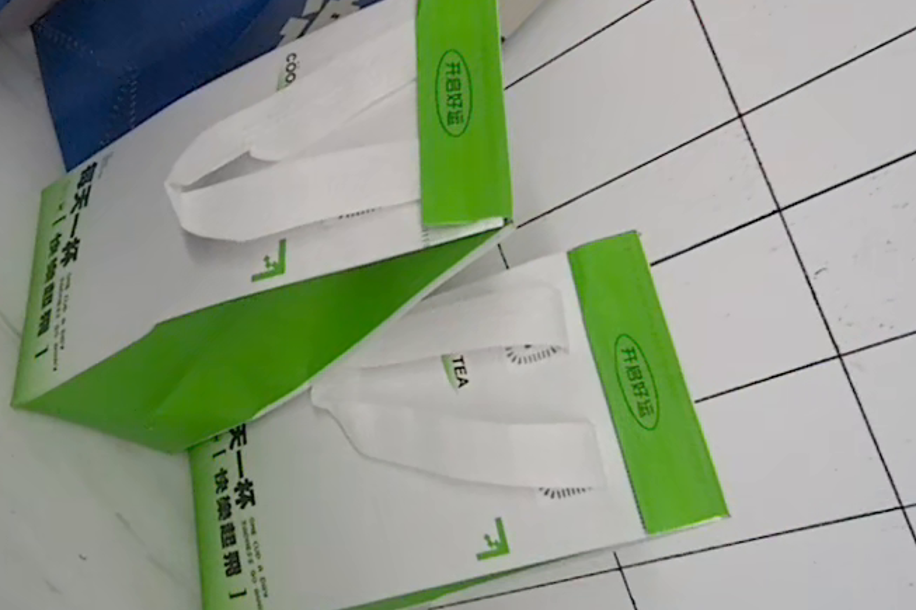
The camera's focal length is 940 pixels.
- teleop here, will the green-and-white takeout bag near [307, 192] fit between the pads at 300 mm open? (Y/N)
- Y
